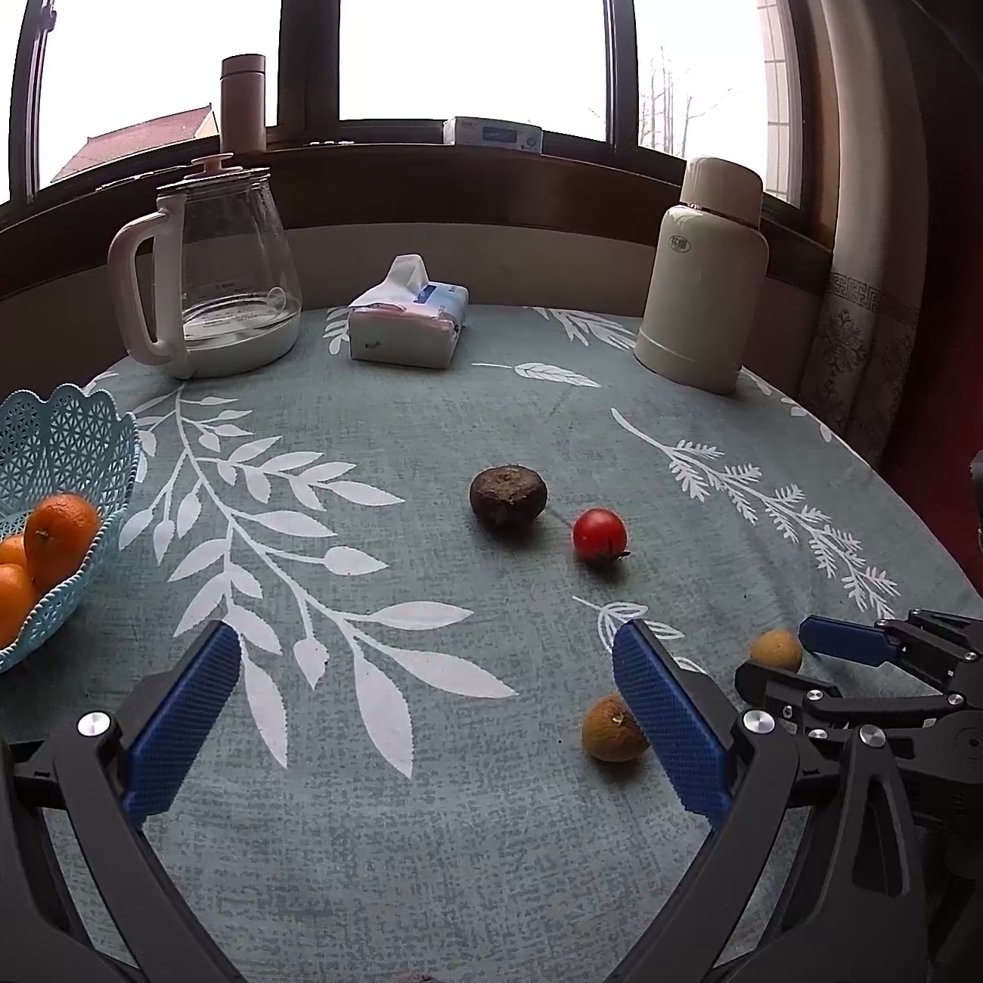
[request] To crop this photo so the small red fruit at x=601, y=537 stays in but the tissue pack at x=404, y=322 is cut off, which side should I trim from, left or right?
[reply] left
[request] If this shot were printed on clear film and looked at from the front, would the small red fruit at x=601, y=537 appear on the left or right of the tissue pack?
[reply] right
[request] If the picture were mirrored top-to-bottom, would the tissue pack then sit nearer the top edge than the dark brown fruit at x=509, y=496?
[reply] no
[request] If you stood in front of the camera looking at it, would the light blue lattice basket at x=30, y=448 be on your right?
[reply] yes
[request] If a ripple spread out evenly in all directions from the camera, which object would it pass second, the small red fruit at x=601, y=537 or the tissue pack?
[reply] the tissue pack
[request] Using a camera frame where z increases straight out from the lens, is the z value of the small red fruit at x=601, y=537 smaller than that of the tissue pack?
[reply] yes
